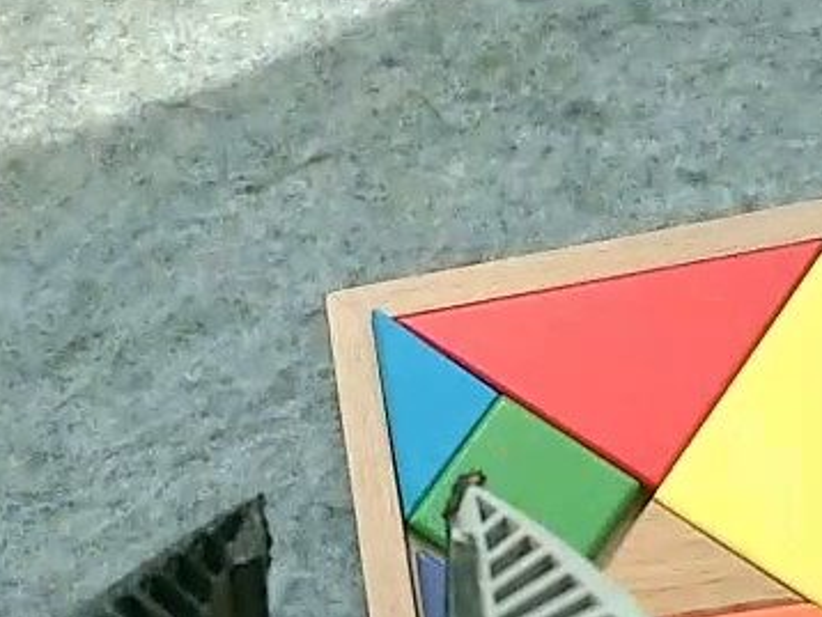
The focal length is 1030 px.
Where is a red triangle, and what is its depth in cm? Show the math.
Pixel: (623, 361)
Edge pixels: (612, 279), (650, 482)
Size in pixels = √((650 - 612)² + (482 - 279)²) = 207 px
Real size ≈ 4.7 cm
Distance = focal length × real size / size in pixels = 1030 × 4.7 / 207 = 23.4 cm
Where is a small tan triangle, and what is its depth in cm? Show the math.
Pixel: (678, 569)
Edge pixels: (678, 616), (722, 548)
Size in pixels = √((722 - 678)² + (616 - 548)²) = 81 px
Real size ≈ 1.6 cm
Distance = focal length × real size / size in pixels = 1030 × 1.6 / 81 = 20.3 cm
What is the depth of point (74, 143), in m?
0.28
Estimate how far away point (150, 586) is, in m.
0.11
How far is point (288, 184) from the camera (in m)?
0.27
